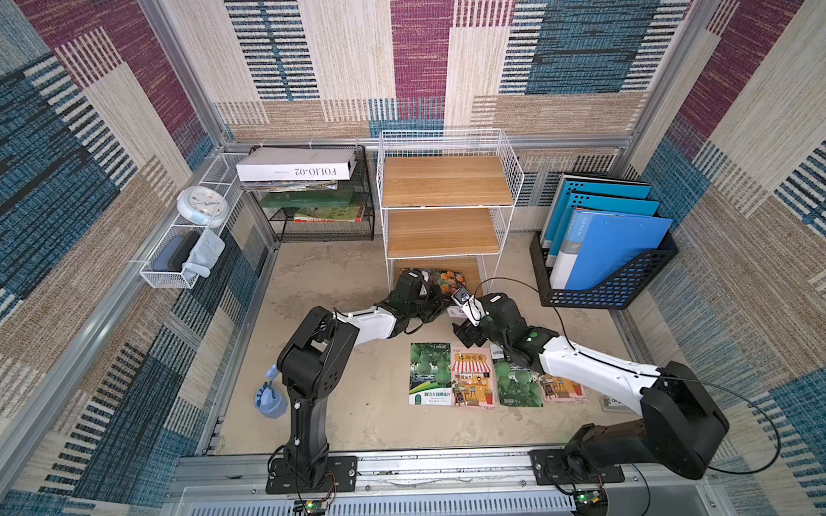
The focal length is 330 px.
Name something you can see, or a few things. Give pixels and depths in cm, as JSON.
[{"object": "blue folder front", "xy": [597, 246], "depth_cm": 88.9}, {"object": "dark blue case", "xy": [176, 251], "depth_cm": 66.5}, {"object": "white folio box", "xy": [304, 164], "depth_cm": 80.7}, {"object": "black file holder", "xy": [618, 288], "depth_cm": 94.0}, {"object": "white round clock", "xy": [202, 205], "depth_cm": 76.0}, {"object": "red green book", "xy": [344, 213], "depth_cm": 102.8}]
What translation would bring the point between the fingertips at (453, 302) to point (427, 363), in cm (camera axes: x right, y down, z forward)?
-7.7, 16.8, -3.2
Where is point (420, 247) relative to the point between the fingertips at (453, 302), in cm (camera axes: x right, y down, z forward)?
-9.8, -15.5, -7.6
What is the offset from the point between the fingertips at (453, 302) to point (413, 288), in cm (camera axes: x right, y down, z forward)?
-11.4, -5.0, -16.3
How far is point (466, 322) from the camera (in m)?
0.779
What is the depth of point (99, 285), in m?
0.587
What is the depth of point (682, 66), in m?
0.796
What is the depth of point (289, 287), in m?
1.100
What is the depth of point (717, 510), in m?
0.703
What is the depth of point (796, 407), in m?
0.579
